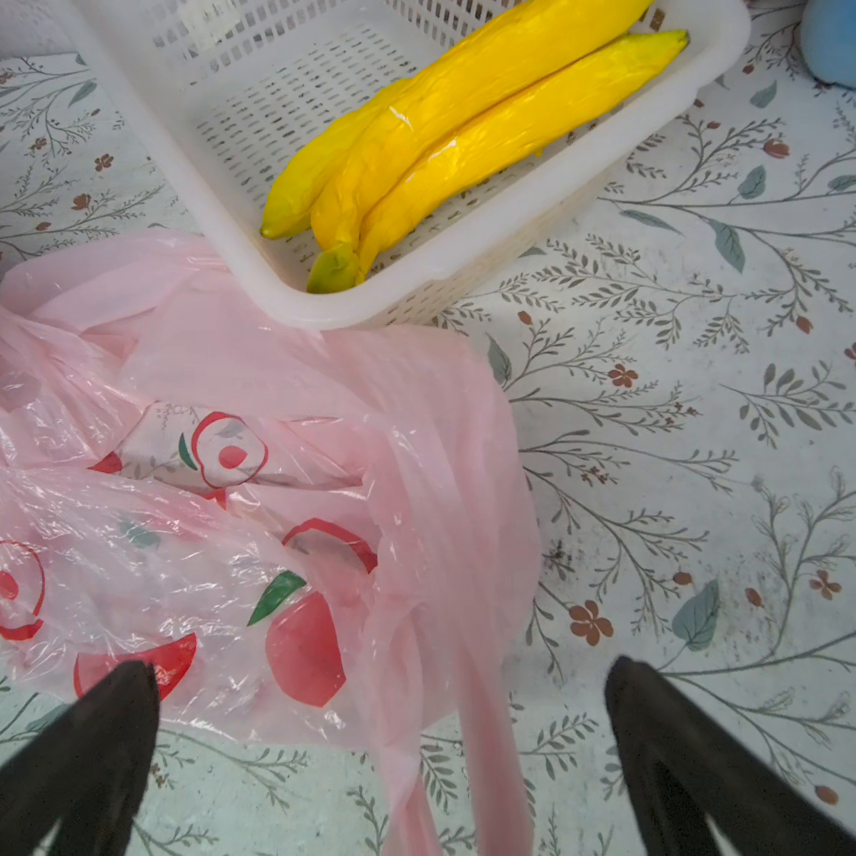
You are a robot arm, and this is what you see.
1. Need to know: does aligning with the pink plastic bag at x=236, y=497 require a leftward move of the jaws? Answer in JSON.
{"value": true}
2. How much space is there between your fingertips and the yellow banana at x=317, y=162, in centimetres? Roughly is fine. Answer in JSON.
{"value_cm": 30}
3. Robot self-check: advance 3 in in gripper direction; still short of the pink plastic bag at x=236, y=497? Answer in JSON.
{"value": true}
